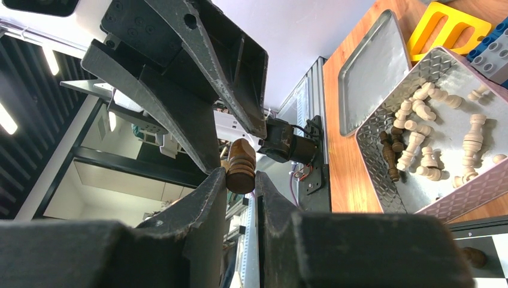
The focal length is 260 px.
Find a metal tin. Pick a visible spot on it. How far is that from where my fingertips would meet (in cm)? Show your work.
Where the fingertips would meet: pixel (241, 173), depth ≈ 14.9 cm
Metal tin: pixel (374, 69), depth ≈ 48.2 cm
Ahead = object depth − fingertip depth = 48.2 − 14.9 = 33.3 cm
Right of the fingertips ≈ 23.8 cm
Down from the fingertips ≈ -15.6 cm
Total distance = √(ahead² + right² + down²) = √(33.3² + 23.8² + (-15.6)²) = 43.8 cm
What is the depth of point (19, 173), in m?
3.37
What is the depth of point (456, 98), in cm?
31.6
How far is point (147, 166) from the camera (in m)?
4.36
